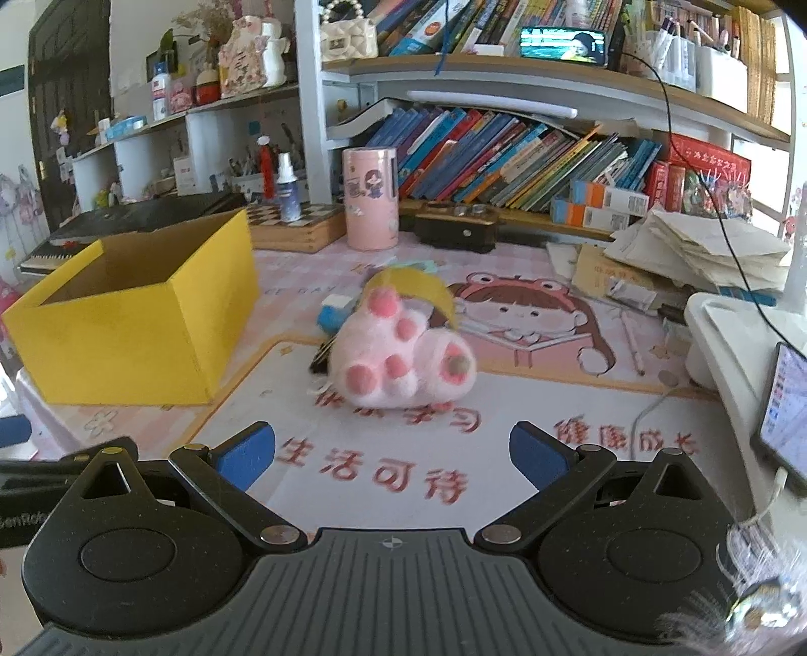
Compared with the pink cylinder at x=371, y=169, does the pink plush have more room between it and the photo's bottom edge?
no
If you ran a tape measure from the lens to each object, which of the pink cylinder at x=371, y=169 or the pink plush would give the larger reading?
the pink cylinder
